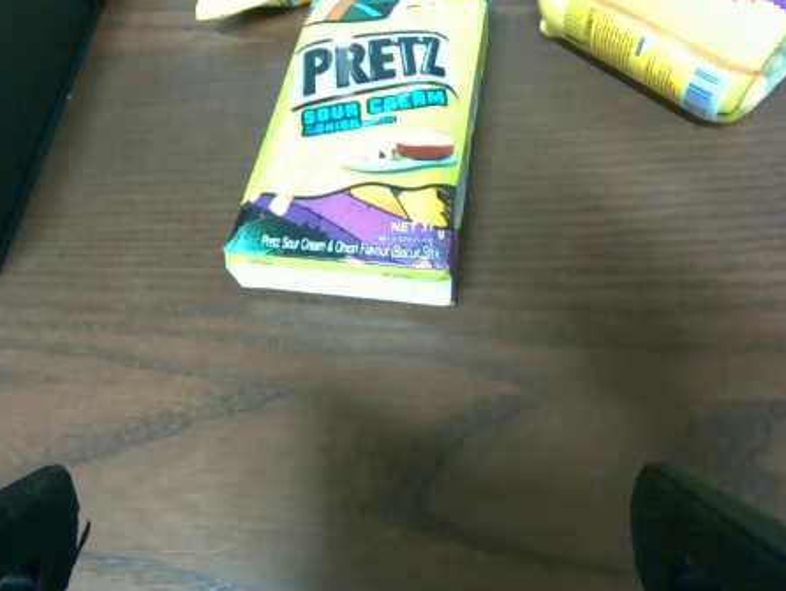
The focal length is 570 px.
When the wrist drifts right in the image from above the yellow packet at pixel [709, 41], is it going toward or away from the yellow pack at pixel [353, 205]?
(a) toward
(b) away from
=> b
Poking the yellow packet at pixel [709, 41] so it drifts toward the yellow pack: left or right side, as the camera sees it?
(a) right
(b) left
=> a
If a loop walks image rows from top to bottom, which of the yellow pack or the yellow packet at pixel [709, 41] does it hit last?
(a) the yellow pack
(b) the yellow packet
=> a
